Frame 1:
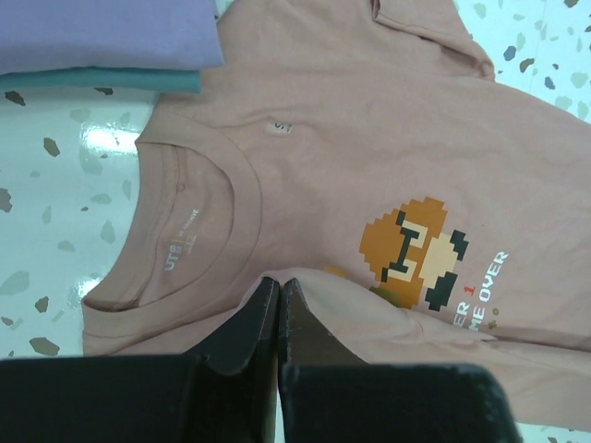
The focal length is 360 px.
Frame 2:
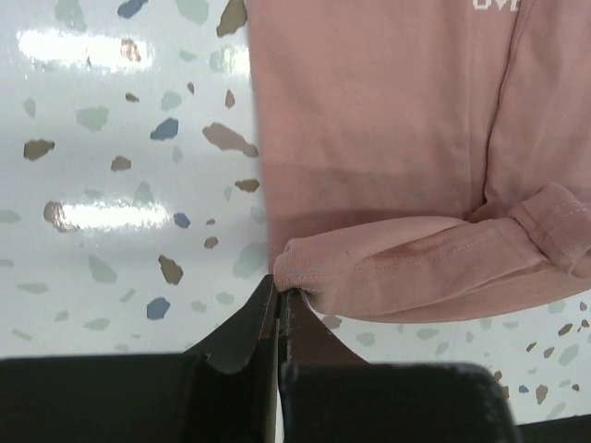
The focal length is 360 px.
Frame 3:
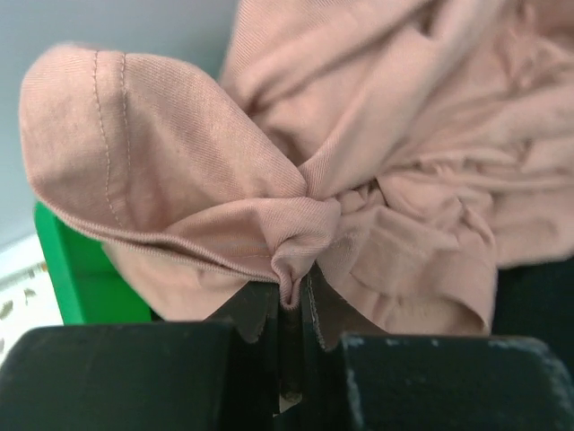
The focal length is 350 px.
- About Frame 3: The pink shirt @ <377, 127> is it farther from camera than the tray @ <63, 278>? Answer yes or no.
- No
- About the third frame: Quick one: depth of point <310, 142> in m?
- 0.130 meters
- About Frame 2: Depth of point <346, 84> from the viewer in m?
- 0.196 meters
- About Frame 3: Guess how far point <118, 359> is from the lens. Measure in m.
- 0.032 meters
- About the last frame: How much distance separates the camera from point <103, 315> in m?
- 0.165 meters
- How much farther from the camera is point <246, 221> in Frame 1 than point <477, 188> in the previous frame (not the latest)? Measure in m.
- 0.068 meters
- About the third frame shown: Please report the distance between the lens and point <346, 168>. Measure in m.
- 0.134 meters
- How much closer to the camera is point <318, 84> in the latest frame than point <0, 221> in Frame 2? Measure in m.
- 0.052 meters
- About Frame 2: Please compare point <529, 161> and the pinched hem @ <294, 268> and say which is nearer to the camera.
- The pinched hem @ <294, 268>
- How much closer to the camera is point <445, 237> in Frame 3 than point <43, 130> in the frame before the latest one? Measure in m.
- 0.026 meters
